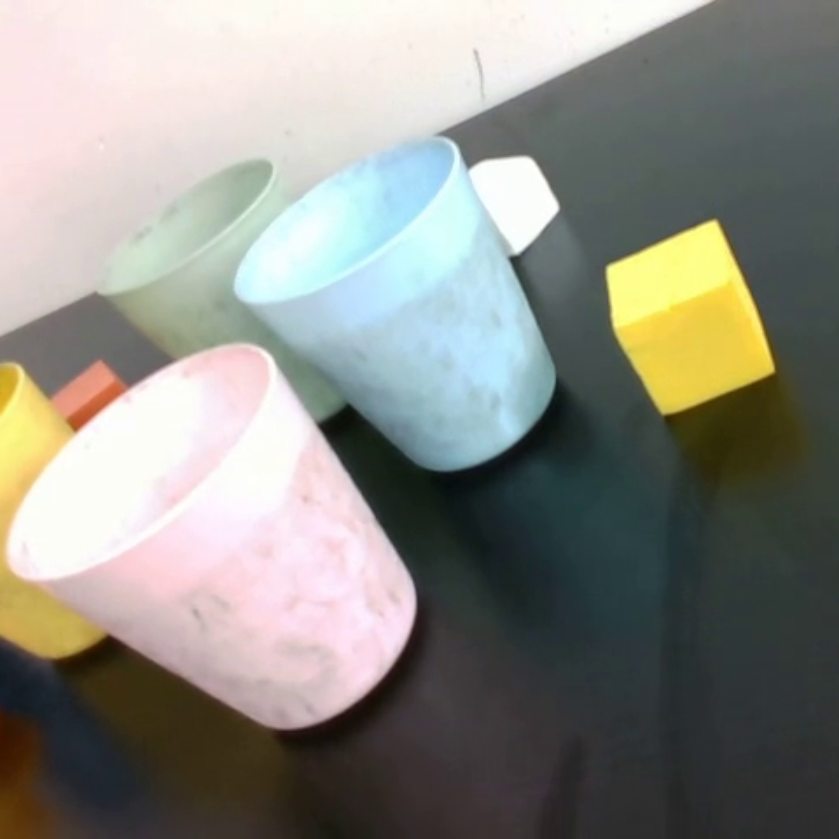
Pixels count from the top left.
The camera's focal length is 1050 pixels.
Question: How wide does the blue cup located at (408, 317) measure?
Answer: 6.6 cm.

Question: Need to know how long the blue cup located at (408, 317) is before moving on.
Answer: 11.1 cm.

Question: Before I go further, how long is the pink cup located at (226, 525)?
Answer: 10.5 cm.

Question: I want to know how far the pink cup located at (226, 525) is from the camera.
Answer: 24.1 cm.

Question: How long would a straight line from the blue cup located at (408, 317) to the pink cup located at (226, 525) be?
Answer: 8.7 cm.

